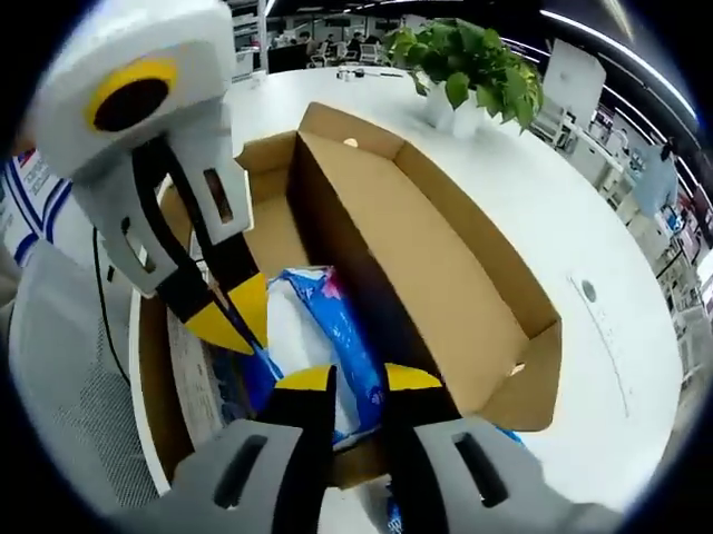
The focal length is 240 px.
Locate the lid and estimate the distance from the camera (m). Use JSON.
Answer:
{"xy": [446, 278], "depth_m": 0.156}

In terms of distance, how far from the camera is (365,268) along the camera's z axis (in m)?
0.140

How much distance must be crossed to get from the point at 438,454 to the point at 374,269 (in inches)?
3.94

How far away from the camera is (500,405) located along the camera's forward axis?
8.6 centimetres

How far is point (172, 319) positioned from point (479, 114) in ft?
2.067

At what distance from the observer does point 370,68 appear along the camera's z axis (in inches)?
41.79

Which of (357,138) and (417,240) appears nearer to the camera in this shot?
(417,240)

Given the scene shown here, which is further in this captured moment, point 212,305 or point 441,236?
point 441,236

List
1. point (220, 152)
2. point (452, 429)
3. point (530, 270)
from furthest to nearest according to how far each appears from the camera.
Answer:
point (530, 270)
point (220, 152)
point (452, 429)

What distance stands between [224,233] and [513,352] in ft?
0.658

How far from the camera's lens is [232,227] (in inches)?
3.78

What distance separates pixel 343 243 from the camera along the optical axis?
0.163m

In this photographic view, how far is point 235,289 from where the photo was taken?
101 millimetres

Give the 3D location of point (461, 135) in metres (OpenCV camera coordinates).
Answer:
(0.246, -0.301, 0.456)

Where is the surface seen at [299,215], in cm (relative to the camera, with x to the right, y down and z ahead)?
(-6.8, -5.5, 26.5)

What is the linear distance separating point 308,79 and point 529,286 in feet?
3.692

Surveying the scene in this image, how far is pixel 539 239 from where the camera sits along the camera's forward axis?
0.275m

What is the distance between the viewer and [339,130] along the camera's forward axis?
25.0 cm
